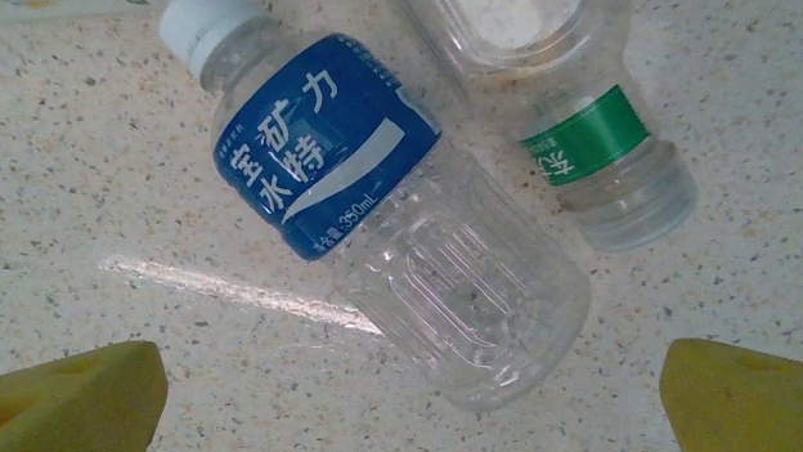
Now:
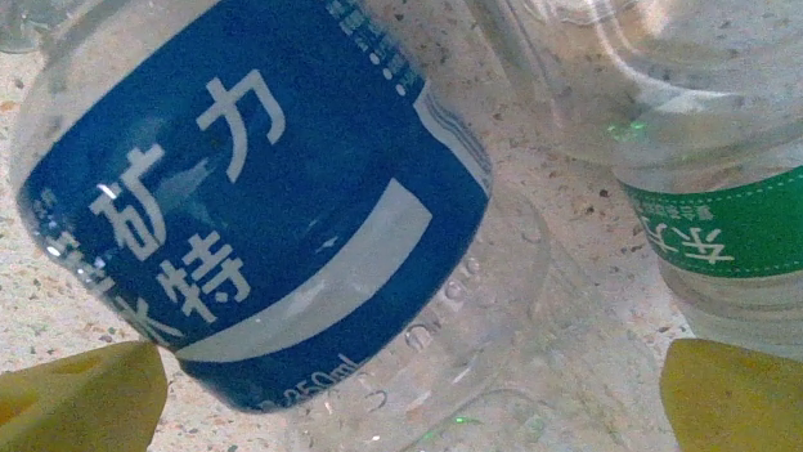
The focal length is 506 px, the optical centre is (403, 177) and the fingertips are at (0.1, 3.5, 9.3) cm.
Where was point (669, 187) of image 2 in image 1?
[534, 132]
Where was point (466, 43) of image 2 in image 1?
[435, 84]
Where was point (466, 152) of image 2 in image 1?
[424, 115]
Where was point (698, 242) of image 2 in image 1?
[556, 162]
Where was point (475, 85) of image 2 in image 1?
[443, 109]
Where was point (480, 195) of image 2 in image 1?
[431, 132]
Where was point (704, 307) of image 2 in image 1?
[577, 208]
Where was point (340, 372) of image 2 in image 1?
[365, 205]
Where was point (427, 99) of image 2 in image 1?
[403, 91]
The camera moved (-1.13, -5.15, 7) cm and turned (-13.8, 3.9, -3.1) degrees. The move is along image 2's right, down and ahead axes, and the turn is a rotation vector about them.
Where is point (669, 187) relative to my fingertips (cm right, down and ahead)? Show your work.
Match in image 1: (534, 132)
Lens distortion: small
Without the rotation = (534, 132) rotated by (13.8, -3.9, 3.1) degrees = (509, 12)
Parallax in y = 12 - 187 = -175 px
Pixels from centre = 12 - 177 = -165 px
Depth = (focal length * move down - pixels from centre * move ahead) / parallax = (506 * (-5.15) - (-165) * 7) / (-175) = (-2605.9 - (-1155)) / (-175) = -1450.9 / (-175) = 8.3 cm
Right of the camera = (x - centre x) * depth / focal length = (669 - 403) * 8.3 / 506 = 4.4 cm
Down from the camera = (y - centre y) * depth / focal length = (187 - 177) * 8.3 / 506 = 0.2 cm
From the fingertips = (right, down, depth) - fingertips = (4.4, 0.2, 8.3) - (0.1, 3.5, 9.3) = (4.3, -3.3, -1.0) cm
Between the fingers? no
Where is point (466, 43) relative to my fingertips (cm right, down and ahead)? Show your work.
Match in image 1: (435, 84)
Lens distortion: small
Without the rotation = (435, 84) rotated by (13.8, -3.9, 3.1) degrees = (410, -49)
Parallax in y = -49 - 43 = -92 px
Pixels from centre = -49 - 177 = -226 px
Depth = (focal length * move down - pixels from centre * move ahead) / parallax = (506 * (-5.15) - (-226) * 7) / (-92) = (-2605.9 - (-1582)) / (-92) = -1023.9 / (-92) = 11.1 cm
Right of the camera = (x - centre x) * depth / focal length = (466 - 403) * 11.1 / 506 = 1.4 cm
Down from the camera = (y - centre y) * depth / focal length = (43 - 177) * 11.1 / 506 = -2.9 cm
From the fingertips = (right, down, depth) - fingertips = (1.4, -2.9, 11.1) - (0.1, 3.5, 9.3) = (1.3, -6.4, 1.8) cm
Between the fingers? no
